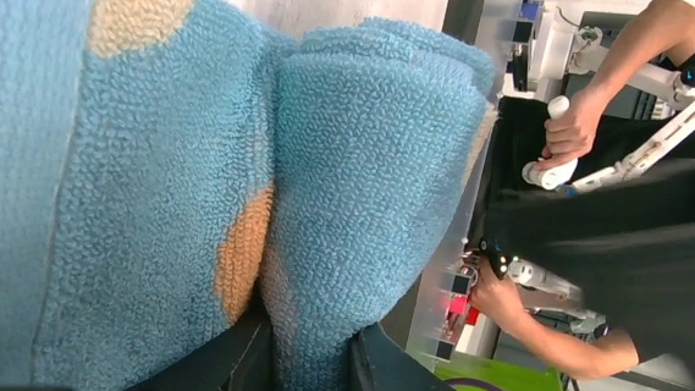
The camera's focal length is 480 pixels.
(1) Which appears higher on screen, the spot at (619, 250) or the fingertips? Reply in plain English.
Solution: The spot at (619, 250) is higher in the shot.
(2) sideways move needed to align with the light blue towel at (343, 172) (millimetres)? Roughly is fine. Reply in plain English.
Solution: Maybe 9 mm to the right.
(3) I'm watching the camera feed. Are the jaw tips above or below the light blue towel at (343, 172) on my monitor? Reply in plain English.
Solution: In the picture, the jaw tips are below the light blue towel at (343, 172).
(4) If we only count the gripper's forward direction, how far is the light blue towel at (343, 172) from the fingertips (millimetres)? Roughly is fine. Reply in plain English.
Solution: Looks like 6 mm.
